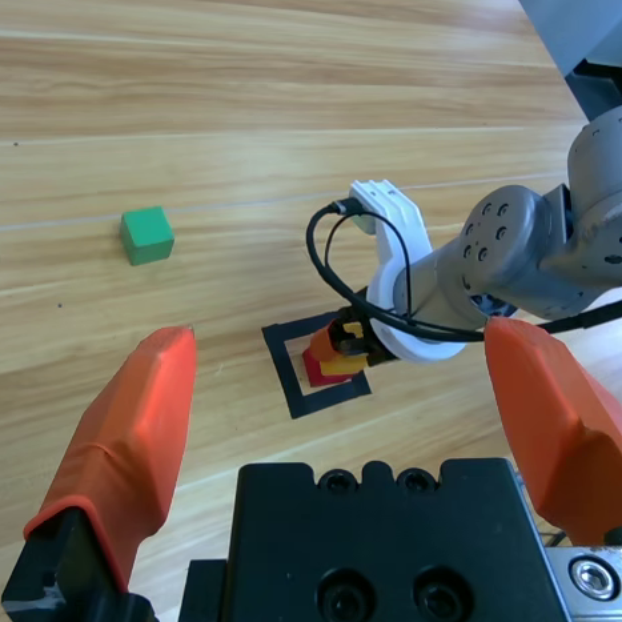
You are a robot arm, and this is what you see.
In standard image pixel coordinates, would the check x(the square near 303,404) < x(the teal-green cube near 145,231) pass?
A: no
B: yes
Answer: A
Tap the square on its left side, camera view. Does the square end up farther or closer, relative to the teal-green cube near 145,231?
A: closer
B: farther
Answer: B
